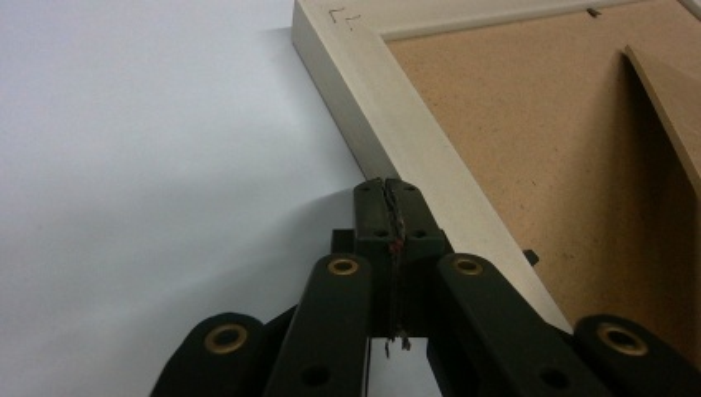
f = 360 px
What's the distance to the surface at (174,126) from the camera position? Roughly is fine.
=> 0.12 metres
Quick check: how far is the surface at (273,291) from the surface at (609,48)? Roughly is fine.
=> 0.25 metres
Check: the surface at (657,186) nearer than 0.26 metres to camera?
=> yes
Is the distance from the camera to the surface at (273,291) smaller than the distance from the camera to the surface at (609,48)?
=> yes
